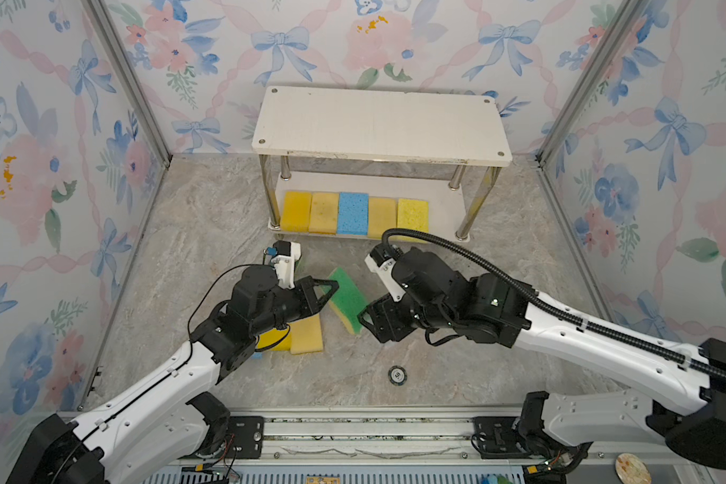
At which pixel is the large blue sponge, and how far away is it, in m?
(352, 207), 1.009 m
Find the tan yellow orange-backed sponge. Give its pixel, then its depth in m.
(324, 207), 1.002 m
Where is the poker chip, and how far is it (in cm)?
(396, 376), 83.0 cm
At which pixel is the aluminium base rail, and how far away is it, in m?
(271, 451), 0.744 m
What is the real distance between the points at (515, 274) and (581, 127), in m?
0.468
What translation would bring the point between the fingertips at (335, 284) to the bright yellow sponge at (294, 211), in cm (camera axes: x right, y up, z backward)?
-9.9, 13.6, -19.9
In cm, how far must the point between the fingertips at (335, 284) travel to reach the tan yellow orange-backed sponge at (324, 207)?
26.6
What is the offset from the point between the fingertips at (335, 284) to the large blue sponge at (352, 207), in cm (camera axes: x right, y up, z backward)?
4.5, 14.5, -22.8
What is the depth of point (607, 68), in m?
0.990
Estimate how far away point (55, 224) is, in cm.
76.8
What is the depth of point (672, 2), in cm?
80.8
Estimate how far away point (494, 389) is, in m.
0.815
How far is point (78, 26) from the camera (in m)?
0.859
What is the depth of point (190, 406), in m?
0.651
